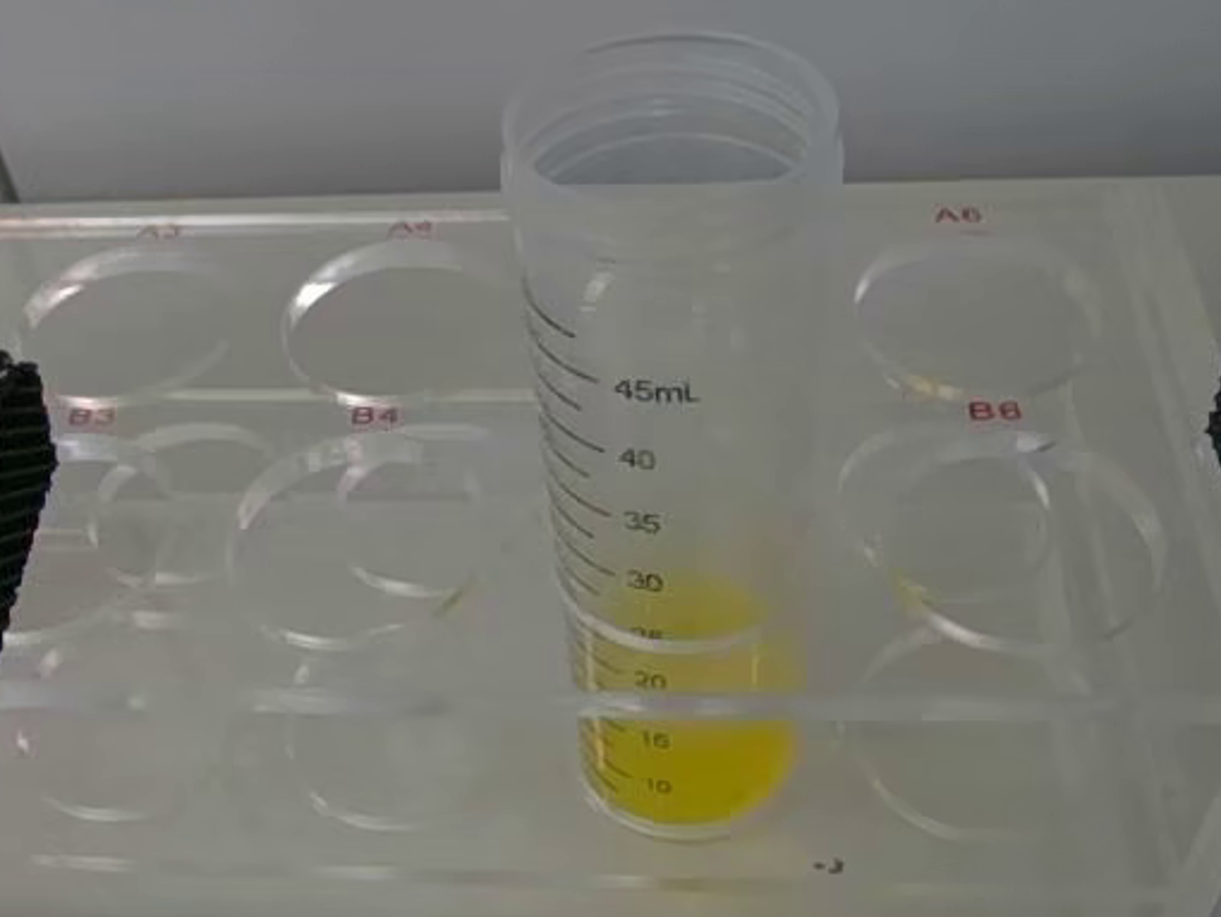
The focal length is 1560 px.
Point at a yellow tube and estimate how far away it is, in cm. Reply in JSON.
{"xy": [676, 436], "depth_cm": 14.4}
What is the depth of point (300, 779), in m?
0.23
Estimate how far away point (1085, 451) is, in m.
0.18
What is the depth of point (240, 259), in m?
0.22
